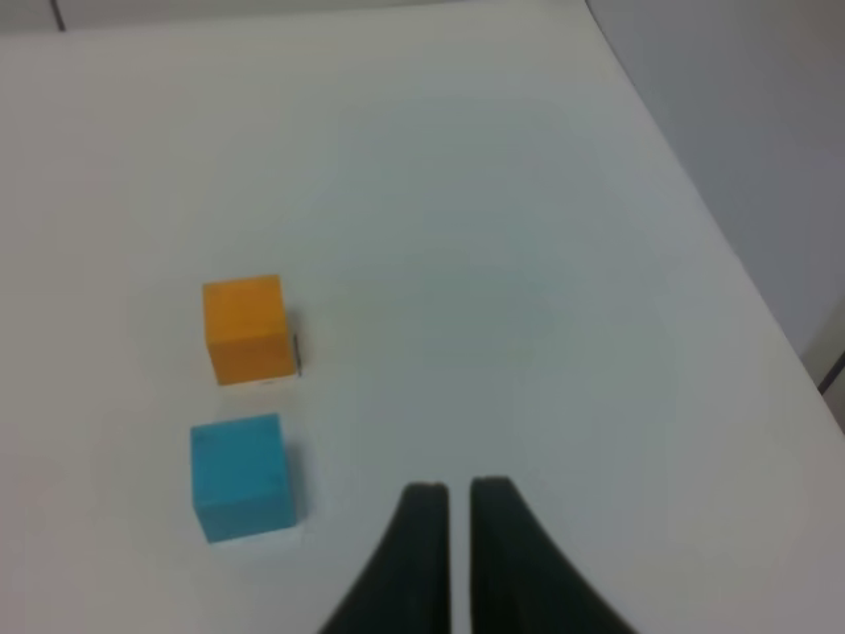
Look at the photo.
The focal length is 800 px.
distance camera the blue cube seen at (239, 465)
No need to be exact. Approximately 0.36 m.
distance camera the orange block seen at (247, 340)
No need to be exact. Approximately 0.41 m.
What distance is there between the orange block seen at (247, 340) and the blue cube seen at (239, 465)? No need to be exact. 0.07 m
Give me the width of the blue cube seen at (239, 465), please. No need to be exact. Probably around 0.04 m.
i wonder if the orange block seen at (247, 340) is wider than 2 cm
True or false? True
